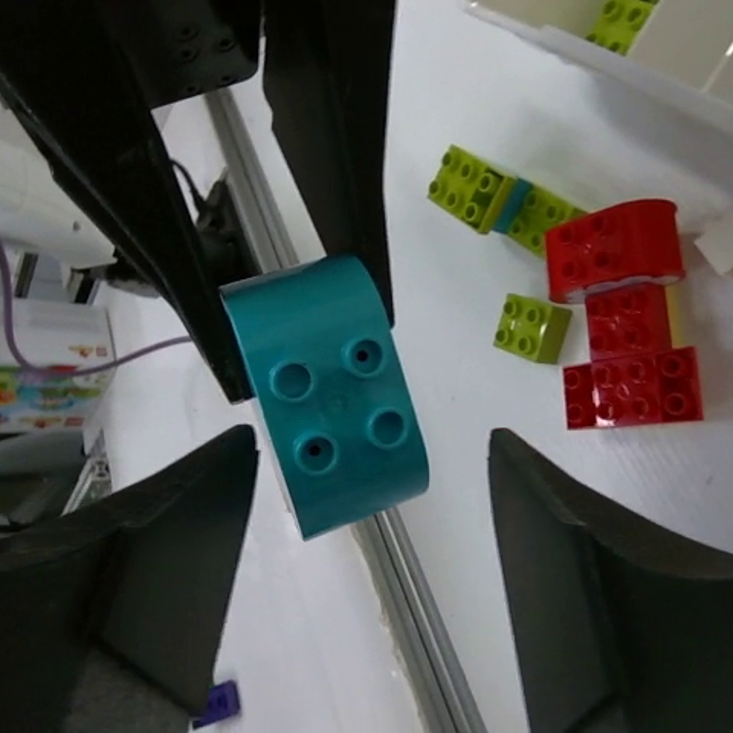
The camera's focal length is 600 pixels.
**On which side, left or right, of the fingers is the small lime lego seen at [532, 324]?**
Pretty sure it's right.

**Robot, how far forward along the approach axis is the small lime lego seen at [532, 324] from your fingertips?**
Close to 5.5 in.

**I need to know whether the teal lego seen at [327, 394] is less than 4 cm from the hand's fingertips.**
yes

